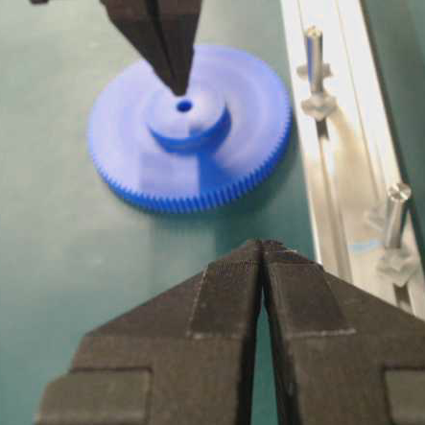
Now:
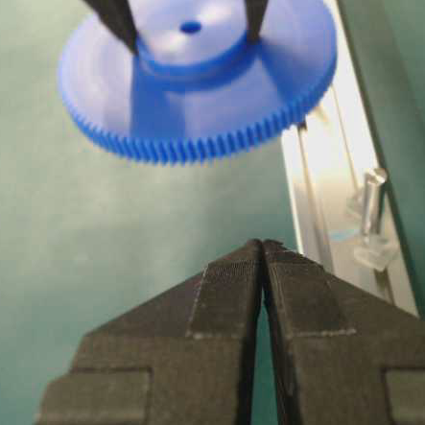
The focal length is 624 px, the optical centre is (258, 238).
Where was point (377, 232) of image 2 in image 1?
[398, 247]
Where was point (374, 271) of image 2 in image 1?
[394, 285]
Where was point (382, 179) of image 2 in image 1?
[405, 196]
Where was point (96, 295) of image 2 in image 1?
[110, 298]
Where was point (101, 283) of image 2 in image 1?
[115, 287]
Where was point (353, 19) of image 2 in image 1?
[376, 24]
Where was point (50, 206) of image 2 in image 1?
[65, 206]
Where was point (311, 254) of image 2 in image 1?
[328, 263]
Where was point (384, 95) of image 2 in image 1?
[406, 103]
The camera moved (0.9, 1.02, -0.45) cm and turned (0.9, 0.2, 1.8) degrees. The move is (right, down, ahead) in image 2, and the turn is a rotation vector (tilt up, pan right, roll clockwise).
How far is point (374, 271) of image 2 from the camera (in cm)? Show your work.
Match in image 1: (394, 285)
Lens distortion: small
Without the rotation = (394, 285) rotated by (-0.9, -0.2, -1.8) degrees = (393, 291)
Parallax in y = 291 - 271 = 20 px
Pixels from centre = 291 - 238 = 53 px
Depth = (focal length · move down - pixels from centre · move ahead) / parallax = (624 · 1.02 - 53 · (-0.45)) / 20 = (636.48 - (-23.85)) / 20 = 660.33 / 20 = 33.0 cm
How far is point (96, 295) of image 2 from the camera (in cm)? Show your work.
Match in image 1: (110, 298)
Lens distortion: small
Without the rotation = (110, 298) rotated by (-0.9, -0.2, -1.8) degrees = (110, 313)
Parallax in y = 313 - 295 = 18 px
Pixels from centre = 313 - 238 = 75 px
Depth = (focal length · move down - pixels from centre · move ahead) / parallax = (624 · 1.02 - 75 · (-0.45)) / 18 = (636.48 - (-33.75)) / 18 = 670.23 / 18 = 37.2 cm
